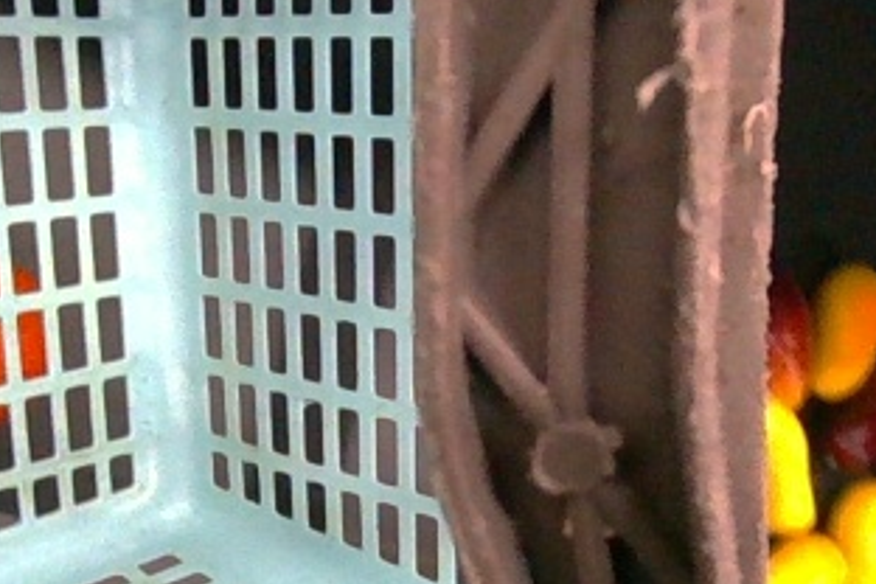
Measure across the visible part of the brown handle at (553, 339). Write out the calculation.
Actual span ≈ 2.2 cm
Edge pixels: (414, 339), (762, 339)
Span in the image = 762 - 414 = 348 px
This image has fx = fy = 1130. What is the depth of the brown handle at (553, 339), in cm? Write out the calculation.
Depth = focal length × actual span / span in the image = 1130 × 2.2 / 348 = 7.1 cm
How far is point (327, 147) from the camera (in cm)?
31.6
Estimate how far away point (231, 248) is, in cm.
35.4
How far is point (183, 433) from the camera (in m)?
0.378
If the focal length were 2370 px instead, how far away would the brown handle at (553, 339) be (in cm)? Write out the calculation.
Depth = focal length × actual span / span in the image = 2370 × 2.2 / 348 = 15.0 cm
